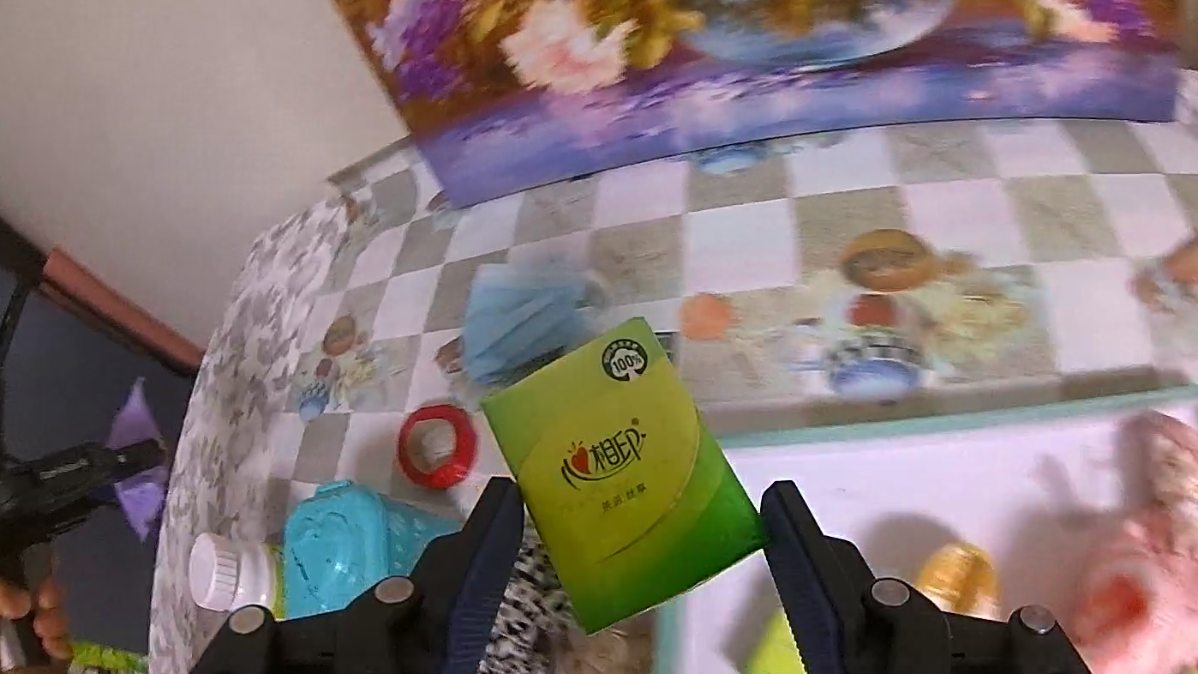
For the green tissue pack, is its width over 3 centimeters?
Options: Yes | No
-> Yes
At what distance from the camera does the checkered tablecloth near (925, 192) appear?
Options: 15.2 centimeters | 26.2 centimeters
-> 26.2 centimeters
What depth would a depth sensor at the camera report for the green tissue pack?
Options: 11.0 centimeters | 20.7 centimeters
-> 11.0 centimeters
